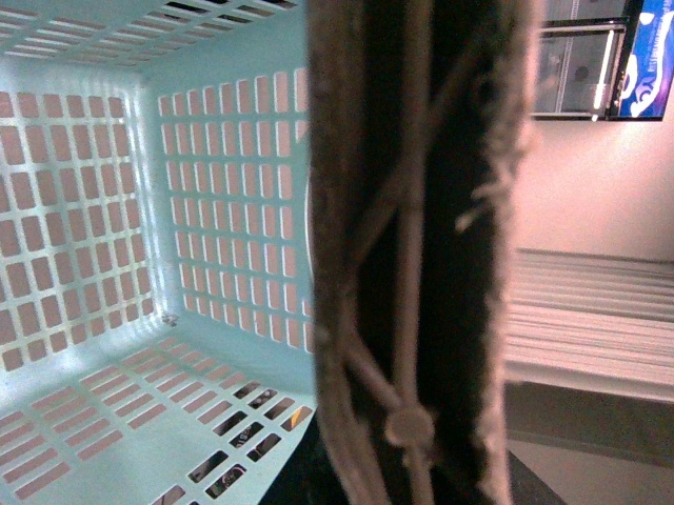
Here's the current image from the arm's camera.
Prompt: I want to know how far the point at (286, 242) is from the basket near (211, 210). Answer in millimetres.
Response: 70 millimetres

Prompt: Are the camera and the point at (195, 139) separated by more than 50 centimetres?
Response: no

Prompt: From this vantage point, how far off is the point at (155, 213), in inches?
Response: The depth is 13.0 inches.

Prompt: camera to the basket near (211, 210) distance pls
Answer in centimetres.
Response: Roughly 31.1 centimetres.

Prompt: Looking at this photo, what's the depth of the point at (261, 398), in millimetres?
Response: It's about 282 millimetres away.

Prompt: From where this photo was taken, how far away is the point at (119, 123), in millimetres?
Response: It's 300 millimetres away.

